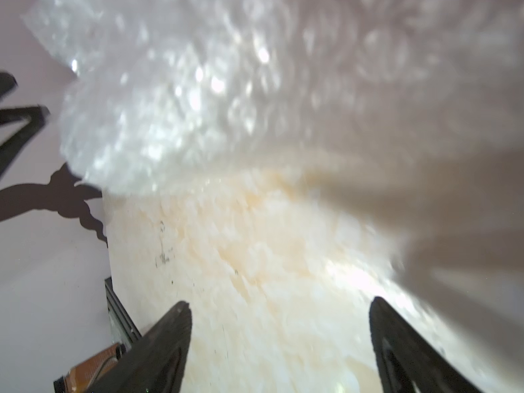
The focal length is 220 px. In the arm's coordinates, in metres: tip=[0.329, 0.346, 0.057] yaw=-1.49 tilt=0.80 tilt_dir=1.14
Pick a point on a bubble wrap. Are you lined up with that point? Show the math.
Bubble wrap: pixel (420, 78)
Spot straight below the gripper: (334, 274)
Gap right in the image ≈ 0.037 m
Gap up in the image ≈ 0.091 m
Image right, in the arm's axes = (cos(yaw), sin(yaw)) = (cos(-1.49), sin(-1.49)) = (0.081, -0.997)
Image up, in the arm's axes = (-sin(yaw), cos(yaw)) = (0.997, 0.081)
Move = gap right · image right + gap up · image up = 0.037 · (0.081, -0.997) + 0.091 · (0.997, 0.081) = (0.094, -0.030) m
Goal = tip + move = (0.329, 0.346) + (0.094, -0.030) = (0.423, 0.316) m
Length of the move = √(0.094² + (-0.030)²) = 0.099 m
Lined up (within 0.02 m)? 0.099 ≥ 0.02, so no
